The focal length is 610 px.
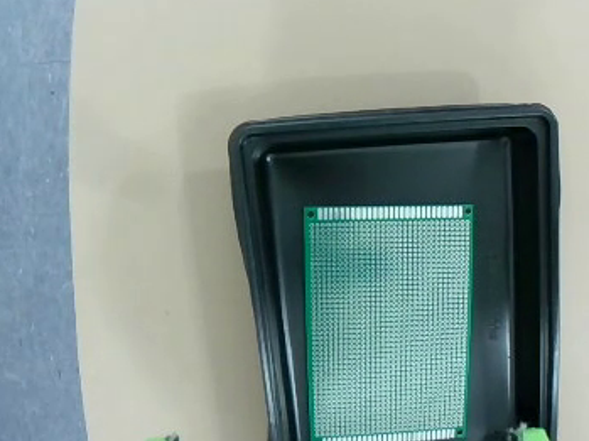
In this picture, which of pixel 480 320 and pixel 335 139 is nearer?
pixel 335 139

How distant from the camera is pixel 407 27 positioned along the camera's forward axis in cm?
26.7

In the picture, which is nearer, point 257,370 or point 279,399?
point 279,399

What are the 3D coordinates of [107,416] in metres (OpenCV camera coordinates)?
(-0.095, 0.096, 0.283)

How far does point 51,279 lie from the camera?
1.157 meters

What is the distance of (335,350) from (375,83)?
0.124 meters

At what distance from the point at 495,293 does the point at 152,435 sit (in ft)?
0.598

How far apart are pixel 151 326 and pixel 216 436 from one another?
64mm

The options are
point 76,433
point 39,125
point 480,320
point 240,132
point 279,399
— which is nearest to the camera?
point 240,132

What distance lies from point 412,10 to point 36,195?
3.409 ft

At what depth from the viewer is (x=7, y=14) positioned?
3.588 ft

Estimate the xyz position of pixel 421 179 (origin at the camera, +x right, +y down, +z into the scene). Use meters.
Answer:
(0.057, -0.019, 0.269)

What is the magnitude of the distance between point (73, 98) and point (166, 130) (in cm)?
4.7

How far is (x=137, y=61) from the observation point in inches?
10.42

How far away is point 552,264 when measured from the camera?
9.73 inches

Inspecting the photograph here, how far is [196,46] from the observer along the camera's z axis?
265 millimetres

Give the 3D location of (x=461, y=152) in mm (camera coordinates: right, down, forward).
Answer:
(75, -31, 268)

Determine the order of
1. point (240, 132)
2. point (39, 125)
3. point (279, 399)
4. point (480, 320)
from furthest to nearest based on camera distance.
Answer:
point (39, 125)
point (480, 320)
point (279, 399)
point (240, 132)

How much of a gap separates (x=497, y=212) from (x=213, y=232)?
13.1cm

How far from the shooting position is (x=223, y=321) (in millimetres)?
279

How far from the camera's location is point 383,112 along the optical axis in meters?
0.236

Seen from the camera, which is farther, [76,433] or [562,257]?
[76,433]

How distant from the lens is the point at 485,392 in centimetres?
28.5
